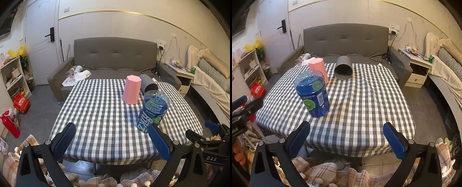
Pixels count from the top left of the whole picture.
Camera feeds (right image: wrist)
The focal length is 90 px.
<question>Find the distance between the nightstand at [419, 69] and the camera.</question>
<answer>That's 99.6 centimetres.</answer>
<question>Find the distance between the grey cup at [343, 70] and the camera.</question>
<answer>That's 37.2 centimetres.</answer>
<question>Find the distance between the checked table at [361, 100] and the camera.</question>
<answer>That's 26.6 centimetres.</answer>
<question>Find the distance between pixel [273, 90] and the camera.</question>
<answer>That's 31.4 centimetres.</answer>
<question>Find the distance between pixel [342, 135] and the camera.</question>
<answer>That's 19.1 centimetres.</answer>
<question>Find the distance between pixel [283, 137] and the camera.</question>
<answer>That's 19.9 centimetres.</answer>
